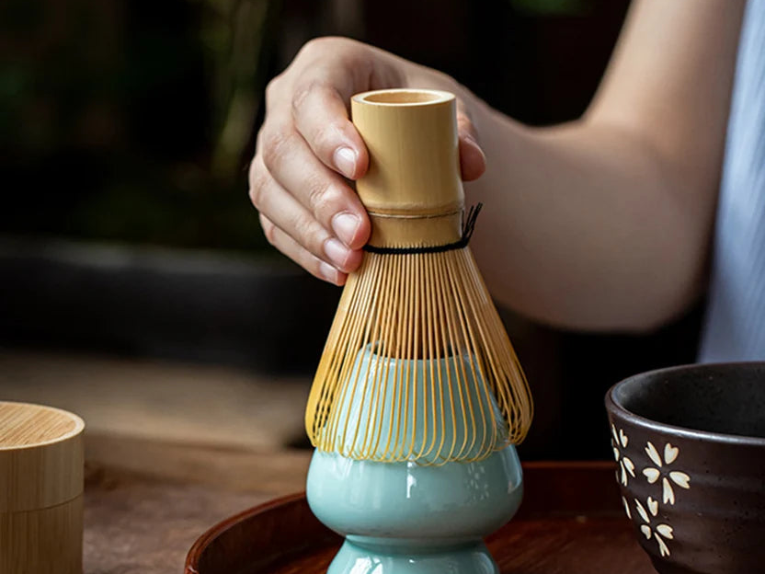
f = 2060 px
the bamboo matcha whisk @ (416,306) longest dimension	0.107 m
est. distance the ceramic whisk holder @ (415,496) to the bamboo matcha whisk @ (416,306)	0.054 m
